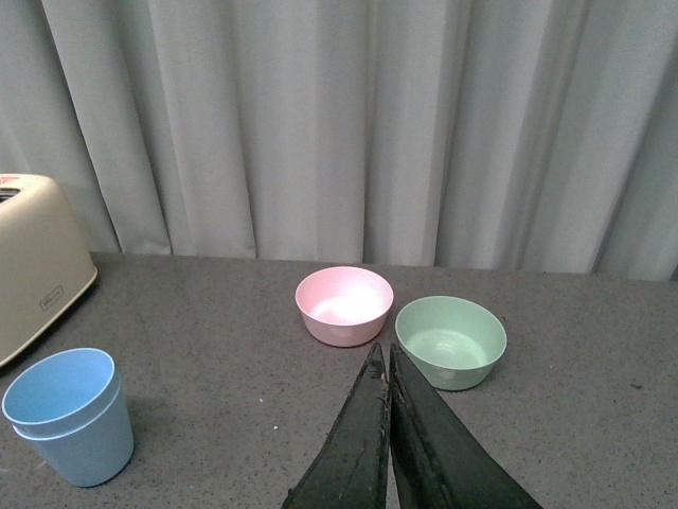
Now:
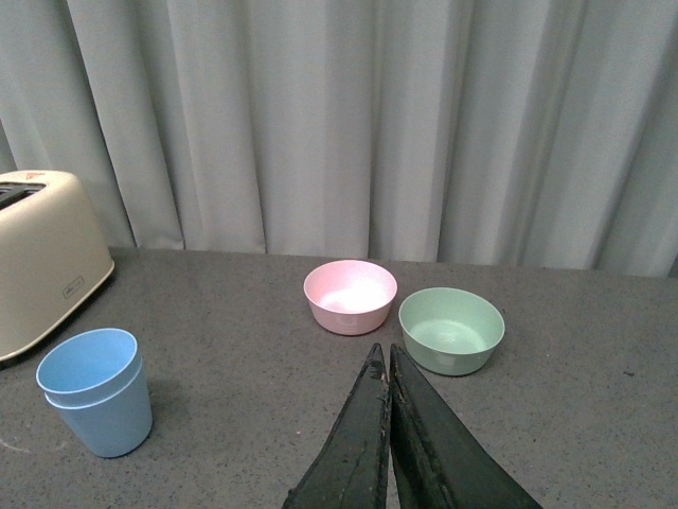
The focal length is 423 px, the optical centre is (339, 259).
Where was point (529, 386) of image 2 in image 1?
[532, 401]
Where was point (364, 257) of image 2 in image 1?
[359, 261]
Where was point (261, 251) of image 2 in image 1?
[251, 256]
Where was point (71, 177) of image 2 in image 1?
[48, 181]
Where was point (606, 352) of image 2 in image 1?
[611, 363]
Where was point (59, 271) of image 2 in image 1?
[36, 282]
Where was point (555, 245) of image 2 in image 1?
[556, 248]
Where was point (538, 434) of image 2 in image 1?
[543, 454]
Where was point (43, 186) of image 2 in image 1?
[18, 191]
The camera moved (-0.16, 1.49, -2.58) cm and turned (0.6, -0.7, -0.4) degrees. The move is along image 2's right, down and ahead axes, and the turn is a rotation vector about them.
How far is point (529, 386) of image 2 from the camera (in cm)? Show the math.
Match in image 1: (532, 401)
Lens distortion: small
Without the rotation = (532, 401) rotated by (-0.6, 0.7, 0.4) degrees = (538, 408)
Disparity in y = 408 - 386 = 22 px
Pixels from centre = 408 - 259 = 149 px
Depth = (focal length * move down - pixels from centre * move ahead) / disparity = (423 * 1.49 - 149 * (-2.58)) / 22 = (630.27 - (-384.42)) / 22 = 1014.69 / 22 = 46.1 cm
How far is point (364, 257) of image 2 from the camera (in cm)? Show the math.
Match in image 1: (359, 261)
Lens distortion: small
Without the rotation = (359, 261) rotated by (-0.6, 0.7, 0.4) degrees = (364, 266)
Disparity in y = 266 - 257 = 9 px, too small to triangulate
Depth by eye ≈ 71.3 cm
